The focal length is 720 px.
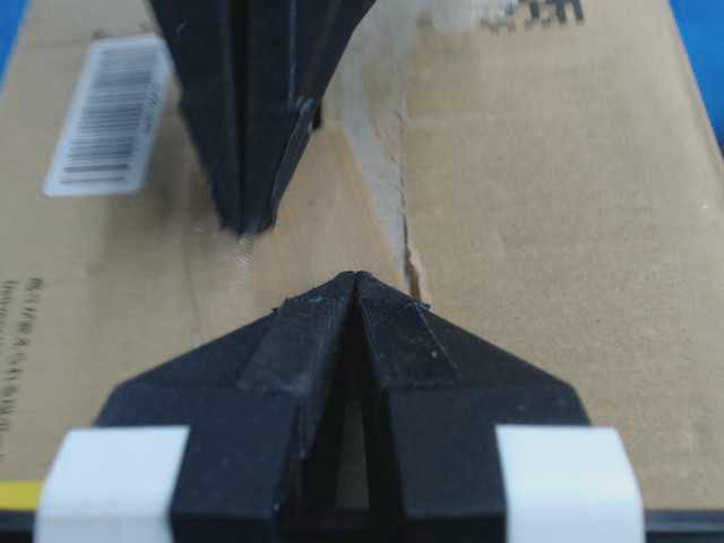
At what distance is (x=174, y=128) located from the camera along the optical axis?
167mm

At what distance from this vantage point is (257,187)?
13.5 cm

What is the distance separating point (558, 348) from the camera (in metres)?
0.126

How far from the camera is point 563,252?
13.6 cm

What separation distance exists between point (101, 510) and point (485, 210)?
4.00 inches

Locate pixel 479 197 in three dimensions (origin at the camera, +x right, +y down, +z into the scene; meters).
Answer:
(0.026, -0.014, 0.146)

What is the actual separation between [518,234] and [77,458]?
9.8 cm

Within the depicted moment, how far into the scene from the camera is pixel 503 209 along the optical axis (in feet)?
0.470

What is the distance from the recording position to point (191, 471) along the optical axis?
63 millimetres

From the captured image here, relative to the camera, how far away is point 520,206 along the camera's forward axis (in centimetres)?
14.3

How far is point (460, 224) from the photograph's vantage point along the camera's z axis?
0.469 ft

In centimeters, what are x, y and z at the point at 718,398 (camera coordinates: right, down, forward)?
(6.1, 2.2, 11.8)

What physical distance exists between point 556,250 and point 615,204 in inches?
0.63

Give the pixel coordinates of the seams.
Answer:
[390, 216]
